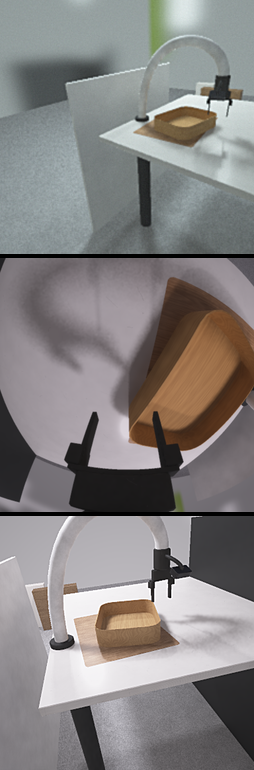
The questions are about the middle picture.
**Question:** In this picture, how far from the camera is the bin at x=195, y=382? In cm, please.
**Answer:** Estimated at 22.3 centimeters.

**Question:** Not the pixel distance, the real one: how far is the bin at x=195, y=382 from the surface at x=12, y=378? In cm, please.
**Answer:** Straight line: 49.6 centimeters.

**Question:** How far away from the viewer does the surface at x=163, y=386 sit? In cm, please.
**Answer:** 22.9 centimeters from the camera.

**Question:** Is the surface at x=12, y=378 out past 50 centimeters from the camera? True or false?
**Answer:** False.

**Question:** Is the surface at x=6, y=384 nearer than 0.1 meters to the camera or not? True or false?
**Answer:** False.

